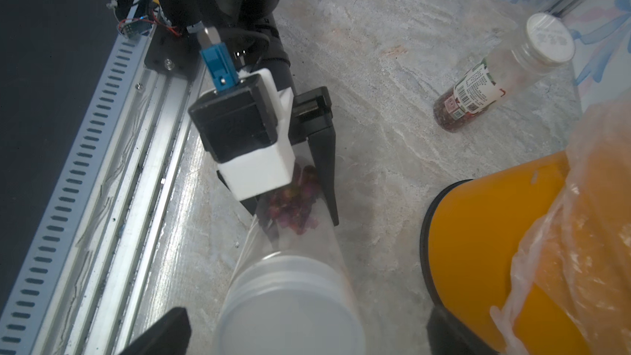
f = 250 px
In the image from the wrist camera, what shift lines the gripper up on the frosted translucent round lid near (547, 33)? Roughly is fine. Reply in plain English.
0.27m right and 0.10m up to line up with the frosted translucent round lid near (547, 33).
What advance is still needed to bring the fingertips level with the frosted translucent round lid near (547, 33)? Roughly is fine. Tell me briefly.
That'd be 0.27m.
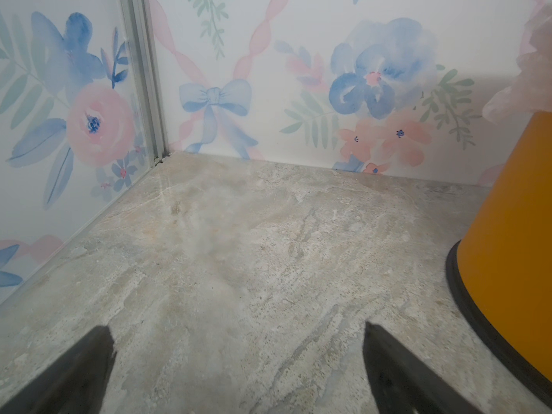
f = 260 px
What advance is still needed to bring the fingertips level with the orange bin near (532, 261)? Roughly is fine. Tell me briefly.
That'd be 0.08m.
